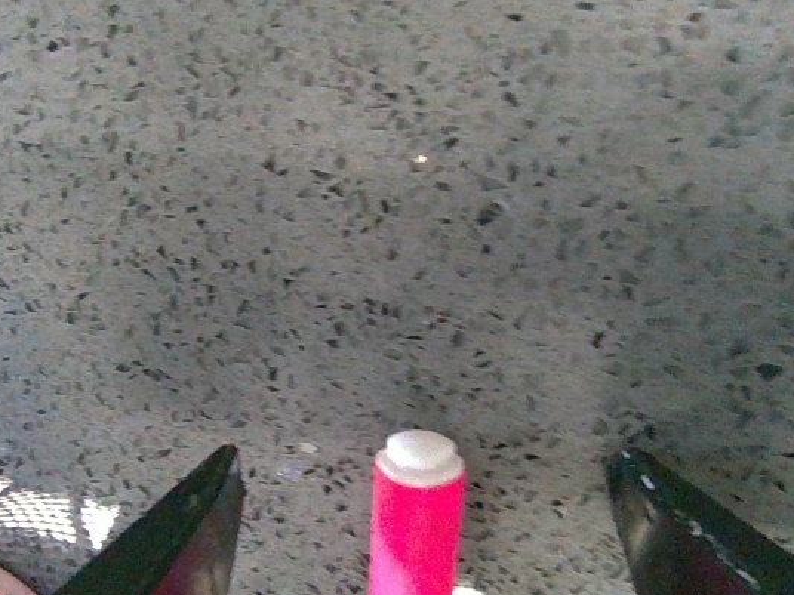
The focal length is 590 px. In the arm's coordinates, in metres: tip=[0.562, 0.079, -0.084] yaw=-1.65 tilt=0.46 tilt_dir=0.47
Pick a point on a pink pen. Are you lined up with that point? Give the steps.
Pink pen: at (419, 468)
Going straight down, the gripper lands at: (415, 468)
Gap right in the image ≈ 0.001 m
Gap up in the image ≈ 0.000 m
Image right, in the arm's axes = (cos(yaw), sin(yaw)) = (cos(-1.65), sin(-1.65)) = (-0.079, -0.997)
Image up, in the arm's axes = (-sin(yaw), cos(yaw)) = (0.997, -0.079)
Move = gap right * image right + gap up * image up = 0.001 * (-0.079, -0.997) + 0.000 * (0.997, -0.079) = (0.000, -0.001) m
New position = tip + move = (0.562, 0.079) + (0.000, -0.001) = (0.562, 0.078) m
Distance to move = sqrt(0.000^2 + (-0.001)^2) = 0.001 m
Lined up (within 0.02 m)? 0.001 < 0.02, so yes
